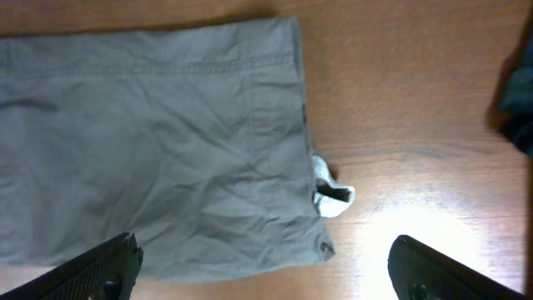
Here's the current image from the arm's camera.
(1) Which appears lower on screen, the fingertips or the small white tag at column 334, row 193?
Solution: the fingertips
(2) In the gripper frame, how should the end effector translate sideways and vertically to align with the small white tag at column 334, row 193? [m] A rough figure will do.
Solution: 0.08 m to the right and 0.11 m down
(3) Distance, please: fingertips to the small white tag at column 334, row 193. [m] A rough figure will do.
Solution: 0.23 m
